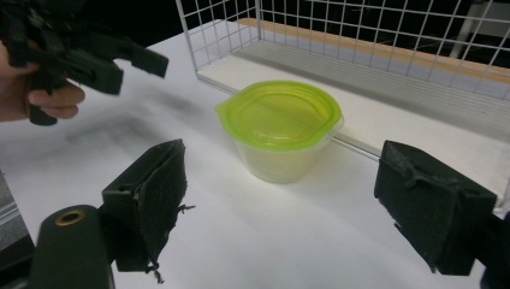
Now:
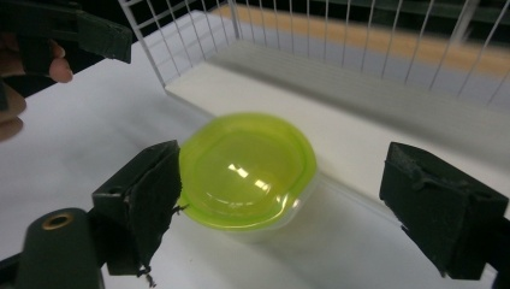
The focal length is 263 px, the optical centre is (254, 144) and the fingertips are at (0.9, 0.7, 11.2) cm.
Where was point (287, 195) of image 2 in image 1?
[316, 133]
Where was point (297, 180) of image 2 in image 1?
[324, 124]
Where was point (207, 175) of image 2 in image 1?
[249, 120]
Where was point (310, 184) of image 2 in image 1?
[336, 127]
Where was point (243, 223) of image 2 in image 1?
[281, 149]
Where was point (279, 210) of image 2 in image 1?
[313, 139]
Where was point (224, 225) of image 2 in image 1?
[266, 150]
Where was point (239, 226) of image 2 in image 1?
[278, 151]
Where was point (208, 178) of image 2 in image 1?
[250, 122]
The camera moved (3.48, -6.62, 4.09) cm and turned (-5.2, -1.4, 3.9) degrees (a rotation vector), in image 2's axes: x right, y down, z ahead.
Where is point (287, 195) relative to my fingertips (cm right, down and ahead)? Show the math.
In image 1: (316, 133)
Lens distortion: small
Without the rotation = (316, 133) rotated by (5.2, 1.4, -3.9) degrees = (322, 104)
Shift in y = 104 - 195 = -91 px
Pixels from centre = 104 - 144 = -40 px
Depth = (focal length · move down - pixels from centre · move ahead) / shift = (263 · (-6.62) - (-40) · 4.09) / (-91) = (-1741.06 - (-163.6)) / (-91) = -1577.46 / (-91) = 17.3 cm
Right of the camera = (x - centre x) · depth / focal length = (287 - 254) · 17.3 / 263 = 2.2 cm
Down from the camera = (y - centre y) · depth / focal length = (195 - 144) · 17.3 / 263 = 3.4 cm
From the fingertips = (right, down, depth) - fingertips = (2.2, 3.4, 17.3) - (0.9, 0.7, 11.2) = (1.3, 2.7, 6.1) cm
If I closed now, would that point be between the fingertips? no
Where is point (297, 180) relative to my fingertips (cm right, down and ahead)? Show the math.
In image 1: (324, 124)
Lens distortion: small
Without the rotation = (324, 124) rotated by (5.2, 1.4, -3.9) degrees = (329, 94)
Shift in y = 94 - 180 = -86 px
Pixels from centre = 94 - 144 = -50 px
Depth = (focal length · move down - pixels from centre · move ahead) / shift = (263 · (-6.62) - (-50) · 4.09) / (-86) = (-1741.06 - (-204.5)) / (-86) = -1536.56 / (-86) = 17.9 cm
Right of the camera = (x - centre x) · depth / focal length = (297 - 254) · 17.9 / 263 = 2.9 cm
Down from the camera = (y - centre y) · depth / focal length = (180 - 144) · 17.9 / 263 = 2.5 cm
From the fingertips = (right, down, depth) - fingertips = (2.9, 2.5, 17.9) - (0.9, 0.7, 11.2) = (2.0, 1.8, 6.7) cm
If I closed now, would that point be between the fingertips? no
